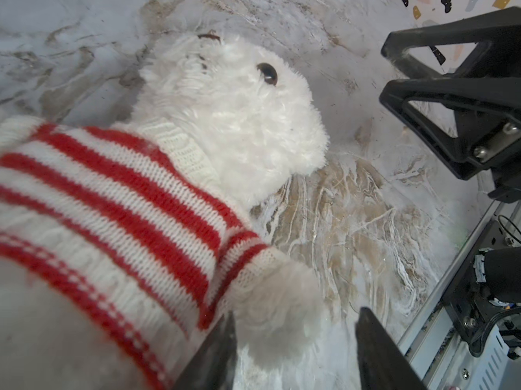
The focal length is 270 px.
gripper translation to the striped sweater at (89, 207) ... Left 7 centimetres, up 4 centimetres, forward 2 centimetres.
